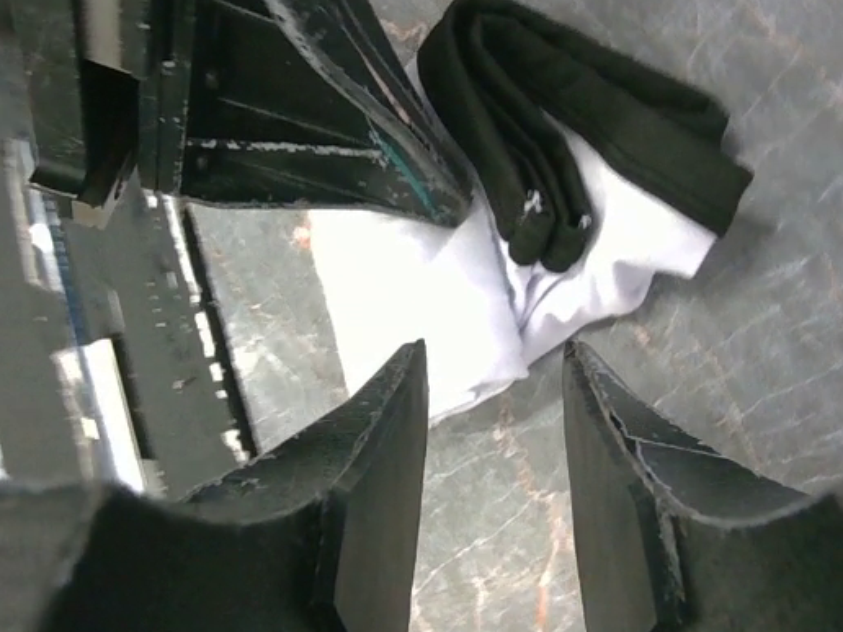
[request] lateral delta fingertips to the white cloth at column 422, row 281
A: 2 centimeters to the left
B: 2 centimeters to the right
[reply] A
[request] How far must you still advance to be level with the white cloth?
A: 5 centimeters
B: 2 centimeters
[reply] A
